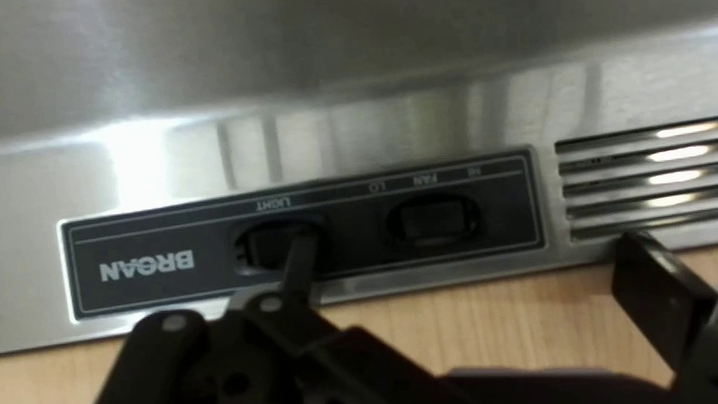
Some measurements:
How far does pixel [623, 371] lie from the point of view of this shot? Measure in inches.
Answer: It's 6.3 in away.
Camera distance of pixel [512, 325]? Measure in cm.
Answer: It's roughly 16.3 cm from the lens.
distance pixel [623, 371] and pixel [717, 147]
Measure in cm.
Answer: The distance is about 7.1 cm.
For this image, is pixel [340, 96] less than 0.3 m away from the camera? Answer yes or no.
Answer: Yes
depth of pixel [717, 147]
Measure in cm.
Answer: That's 15.7 cm.
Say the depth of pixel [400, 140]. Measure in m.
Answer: Somewhere near 0.162 m.
